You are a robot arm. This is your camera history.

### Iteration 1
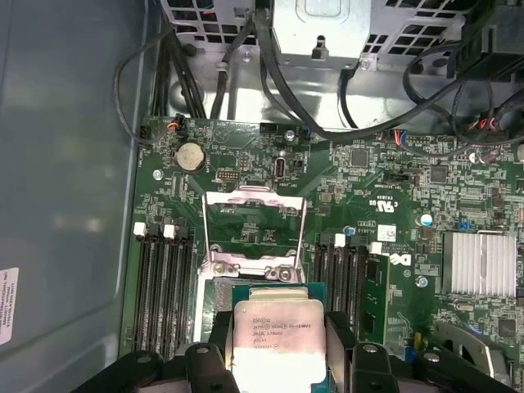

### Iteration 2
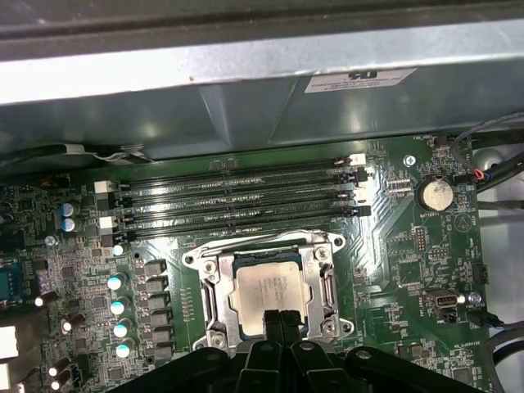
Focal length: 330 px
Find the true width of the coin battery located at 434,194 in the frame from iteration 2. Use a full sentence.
The coin battery located at 434,194 in the frame from iteration 2 has a width of 23 millimetres.
